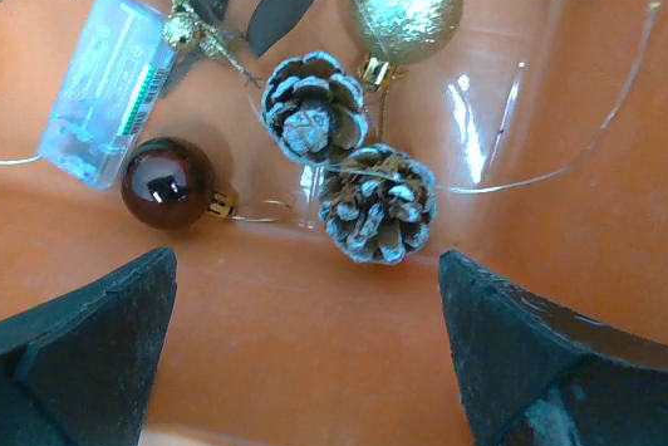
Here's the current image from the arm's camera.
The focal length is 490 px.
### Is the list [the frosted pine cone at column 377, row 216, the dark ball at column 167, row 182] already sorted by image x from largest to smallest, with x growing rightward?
Yes

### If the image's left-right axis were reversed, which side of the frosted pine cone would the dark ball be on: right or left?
Right

